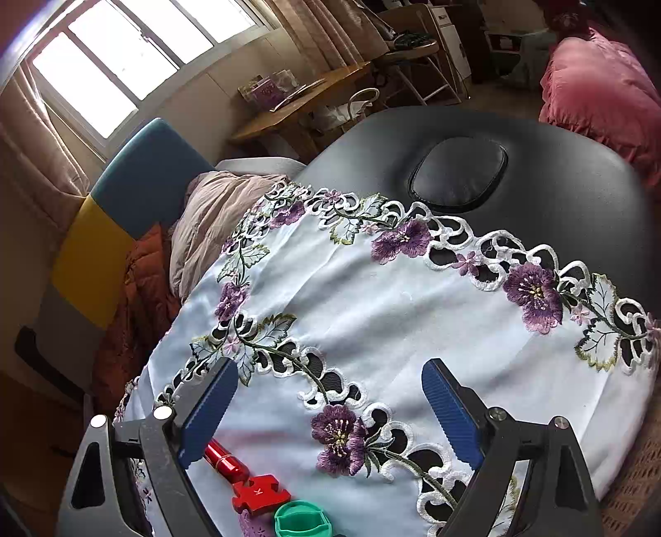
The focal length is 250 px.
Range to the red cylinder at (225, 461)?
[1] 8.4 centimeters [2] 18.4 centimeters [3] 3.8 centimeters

[2] 18.4 centimeters

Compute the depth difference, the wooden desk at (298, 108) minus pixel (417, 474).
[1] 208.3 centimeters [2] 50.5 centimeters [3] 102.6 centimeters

[2] 50.5 centimeters

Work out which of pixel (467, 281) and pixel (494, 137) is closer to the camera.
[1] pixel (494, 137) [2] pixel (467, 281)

[2] pixel (467, 281)

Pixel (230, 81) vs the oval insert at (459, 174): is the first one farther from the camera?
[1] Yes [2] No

[1] Yes

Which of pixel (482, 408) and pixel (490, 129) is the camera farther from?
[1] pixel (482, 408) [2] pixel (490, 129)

[2] pixel (490, 129)

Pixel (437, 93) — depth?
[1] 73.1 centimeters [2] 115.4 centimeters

[2] 115.4 centimeters

